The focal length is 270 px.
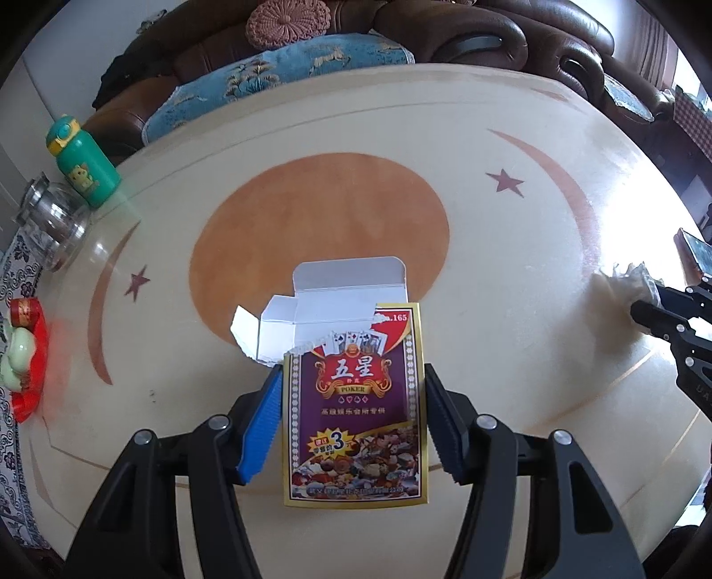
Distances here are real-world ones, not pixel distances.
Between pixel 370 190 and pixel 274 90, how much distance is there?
0.352 m

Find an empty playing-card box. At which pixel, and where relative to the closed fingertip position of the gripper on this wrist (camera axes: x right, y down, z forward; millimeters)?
(356,401), offset (2, 5, -26)

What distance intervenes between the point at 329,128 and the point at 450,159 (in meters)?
0.142

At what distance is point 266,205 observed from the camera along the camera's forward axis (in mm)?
220

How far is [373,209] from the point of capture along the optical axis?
201 mm

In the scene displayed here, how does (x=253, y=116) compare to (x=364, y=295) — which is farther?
(x=253, y=116)

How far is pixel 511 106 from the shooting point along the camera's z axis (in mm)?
271

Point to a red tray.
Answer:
(40,359)

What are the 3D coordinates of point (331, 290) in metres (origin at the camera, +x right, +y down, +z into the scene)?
(-0.010, -0.005, 0.135)

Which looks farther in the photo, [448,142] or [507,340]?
[448,142]

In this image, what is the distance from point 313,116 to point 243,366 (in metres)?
0.304

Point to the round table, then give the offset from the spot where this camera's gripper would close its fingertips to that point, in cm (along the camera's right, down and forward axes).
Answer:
(511, 276), offset (10.9, -5.1, 3.3)

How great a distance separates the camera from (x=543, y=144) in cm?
22.7

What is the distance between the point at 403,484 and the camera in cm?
8.9

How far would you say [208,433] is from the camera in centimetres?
6.8

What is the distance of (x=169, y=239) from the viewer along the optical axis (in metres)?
0.225

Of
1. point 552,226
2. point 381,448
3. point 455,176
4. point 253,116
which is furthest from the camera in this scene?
point 253,116

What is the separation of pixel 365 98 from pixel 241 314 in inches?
13.33

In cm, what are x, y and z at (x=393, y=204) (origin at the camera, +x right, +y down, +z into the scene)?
(3.2, -7.4, 20.1)

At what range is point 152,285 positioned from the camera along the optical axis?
0.202 m
